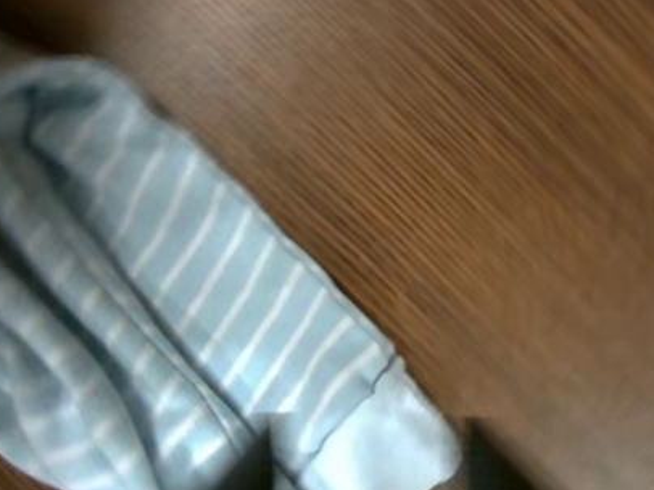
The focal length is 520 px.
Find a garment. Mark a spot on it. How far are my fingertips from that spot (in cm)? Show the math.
Where the fingertips would meet: pixel (382, 438), depth ≈ 9.5 cm
Garment: pixel (110, 319), depth ≈ 14.5 cm
Ahead = object depth - fingertip depth = 14.5 - 9.5 = 5.0 cm
Right of the fingertips ≈ -7.6 cm
Down from the fingertips ≈ -1.4 cm
Distance = √(ahead² + right² + down²) = √(5.0² + (-7.6)² + (-1.4)²) = 9.2 cm
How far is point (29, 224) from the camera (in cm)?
14.3
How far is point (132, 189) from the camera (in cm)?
14.3
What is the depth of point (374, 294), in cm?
14.5
